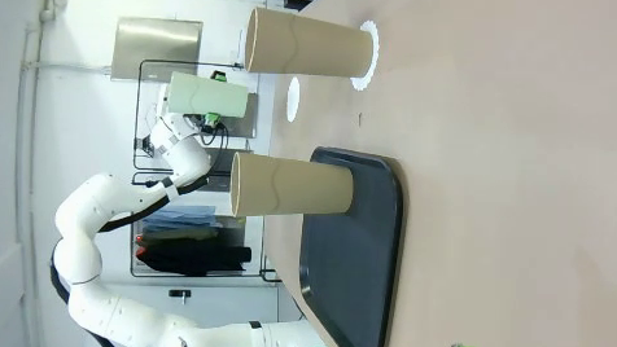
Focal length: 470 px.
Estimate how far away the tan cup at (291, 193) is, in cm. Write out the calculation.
Physical size ≈ 7.1 cm
Opposite edges: (291, 159), (291, 214)
Apparent size = 214 − 159 = 55 px
Distance from the camera = focal length × physical size / apparent size = 470 × 7.1 / 55 = 60.7 cm
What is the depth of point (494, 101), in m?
0.349
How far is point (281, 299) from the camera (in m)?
4.659
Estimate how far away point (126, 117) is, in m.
3.926
